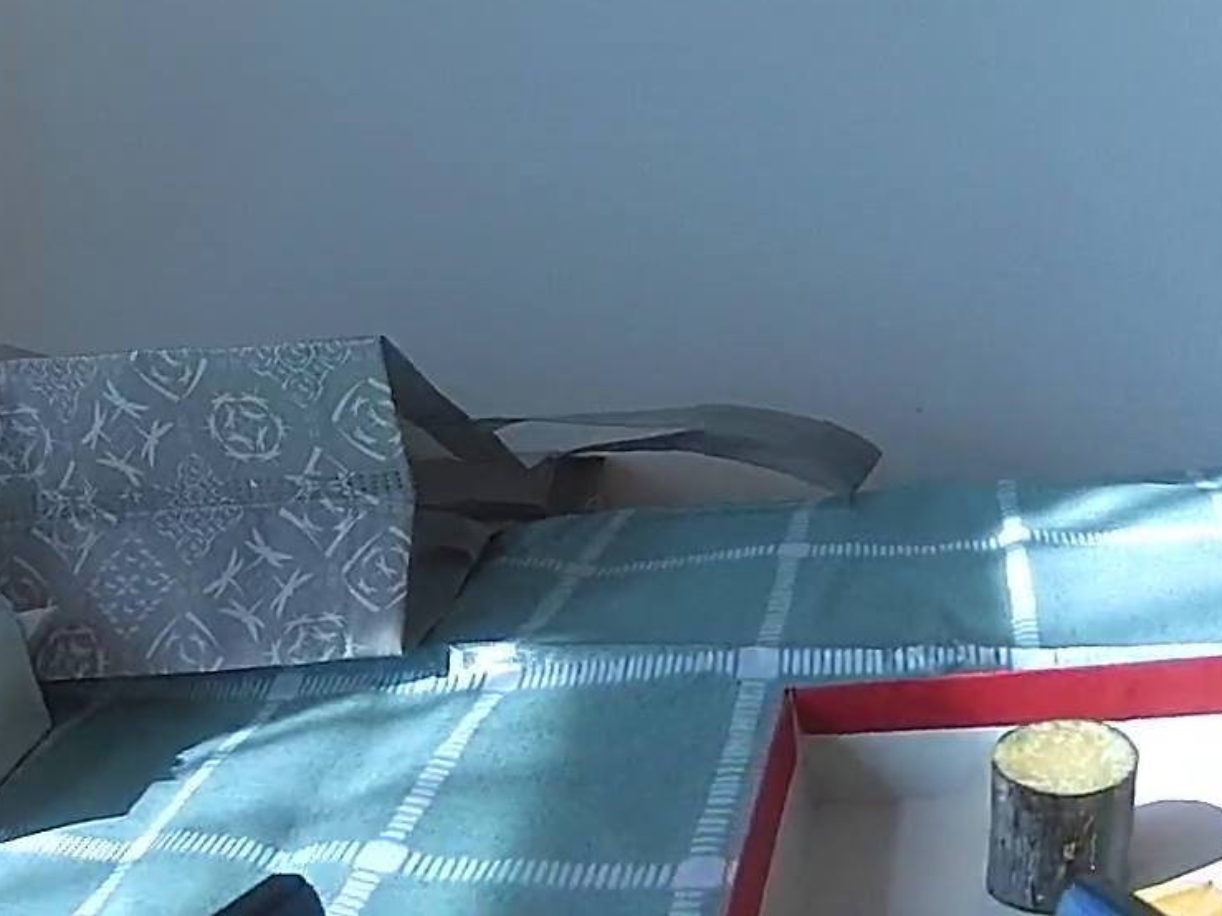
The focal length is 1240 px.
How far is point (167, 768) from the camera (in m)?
0.402
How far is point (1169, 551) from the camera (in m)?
0.447
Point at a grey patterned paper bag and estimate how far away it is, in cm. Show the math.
Pixel: (194, 506)
Endpoints: (347, 340), (356, 655)
Apparent span = √((356 - 347)² + (655 - 340)²) = 315 px
Physical span ≈ 11.2 cm
Distance = focal length · physical span / apparent span = 1240 · 11.2 / 315 = 44.1 cm
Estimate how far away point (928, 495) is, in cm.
53.6
